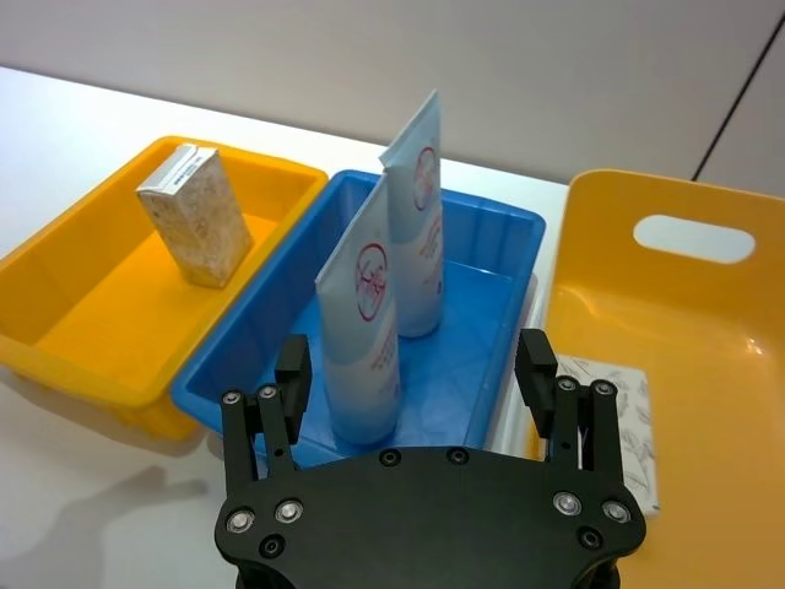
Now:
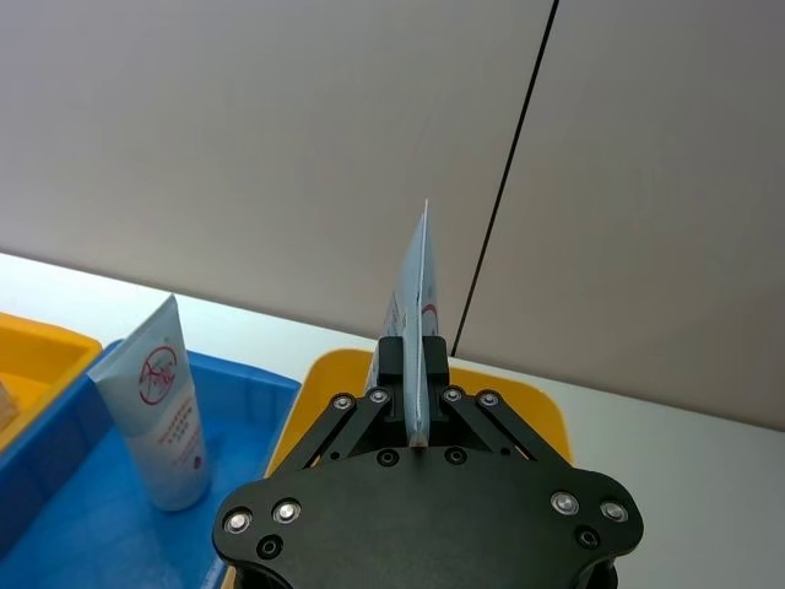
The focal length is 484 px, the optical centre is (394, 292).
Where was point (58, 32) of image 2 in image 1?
out of view
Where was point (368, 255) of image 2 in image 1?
[602, 78]
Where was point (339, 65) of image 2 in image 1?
out of view
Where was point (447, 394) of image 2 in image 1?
on the gripper
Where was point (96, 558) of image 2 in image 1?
hidden
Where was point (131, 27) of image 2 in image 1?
out of view
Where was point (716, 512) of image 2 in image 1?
out of view
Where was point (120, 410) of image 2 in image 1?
[395, 209]
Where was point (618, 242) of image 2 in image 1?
out of view
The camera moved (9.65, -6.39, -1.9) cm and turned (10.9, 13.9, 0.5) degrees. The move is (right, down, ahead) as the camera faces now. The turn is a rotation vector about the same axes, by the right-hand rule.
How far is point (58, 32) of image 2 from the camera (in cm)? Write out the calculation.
Match in image 1: out of view, so can't triangulate
Depth ~ 40.3 cm
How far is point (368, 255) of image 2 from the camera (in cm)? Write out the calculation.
Match in image 1: (602, 78)
Lens distortion: small
Corrected for the turn = (602, 78) rotated by (-10.9, -13.9, -0.5) degrees = (464, 190)
Shift in x = 464 - 368 = 96 px
Pixels from centre = 464 - 394 = 70 px
Depth = (focal length * move right - pixels from centre * move ahead) / shift = (484 * 9.65 - 70 * (-1.9)) / 96 = (4670.6 - (-133)) / 96 = 4803.6 / 96 = 50.0 cm
